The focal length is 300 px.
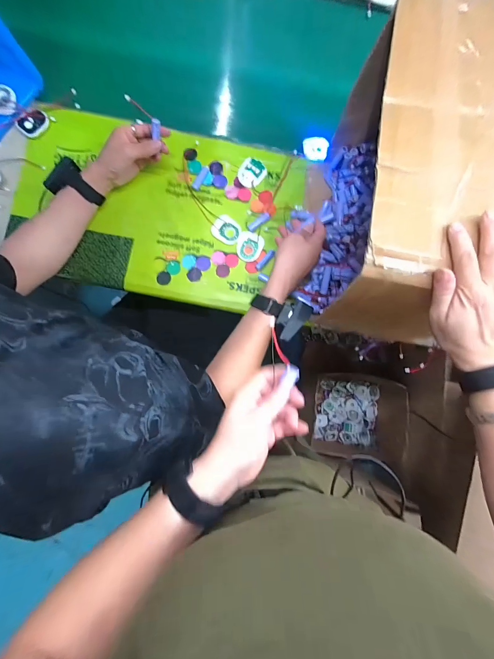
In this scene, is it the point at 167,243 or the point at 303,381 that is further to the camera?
the point at 303,381

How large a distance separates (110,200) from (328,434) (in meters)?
1.17

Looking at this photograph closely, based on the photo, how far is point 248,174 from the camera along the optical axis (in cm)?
61.0

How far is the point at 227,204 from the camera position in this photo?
61.1 cm

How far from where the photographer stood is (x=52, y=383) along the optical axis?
20.6cm

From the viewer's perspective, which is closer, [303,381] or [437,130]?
[437,130]

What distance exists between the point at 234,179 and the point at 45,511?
606mm

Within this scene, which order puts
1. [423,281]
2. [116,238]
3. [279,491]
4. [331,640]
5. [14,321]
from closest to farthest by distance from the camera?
1. [331,640]
2. [14,321]
3. [423,281]
4. [279,491]
5. [116,238]

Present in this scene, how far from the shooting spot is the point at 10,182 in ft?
1.94

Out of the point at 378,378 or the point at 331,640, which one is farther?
the point at 378,378

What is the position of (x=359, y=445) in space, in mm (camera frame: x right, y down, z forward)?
(471, 487, 1255)

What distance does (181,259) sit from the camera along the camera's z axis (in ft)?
1.98

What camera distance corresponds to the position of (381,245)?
297 millimetres

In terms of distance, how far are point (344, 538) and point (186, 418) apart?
17.6 cm

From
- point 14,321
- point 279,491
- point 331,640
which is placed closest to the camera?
point 331,640

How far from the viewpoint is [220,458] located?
0.28 metres

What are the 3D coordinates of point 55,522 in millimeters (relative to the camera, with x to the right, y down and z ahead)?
(-153, 154, 238)

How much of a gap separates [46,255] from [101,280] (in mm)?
100

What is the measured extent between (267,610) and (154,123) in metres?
0.64

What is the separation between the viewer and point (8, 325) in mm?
251

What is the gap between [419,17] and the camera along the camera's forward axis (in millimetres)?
313

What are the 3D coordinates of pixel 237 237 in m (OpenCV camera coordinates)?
(-0.019, -0.186, 0.605)

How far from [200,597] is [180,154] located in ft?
2.24
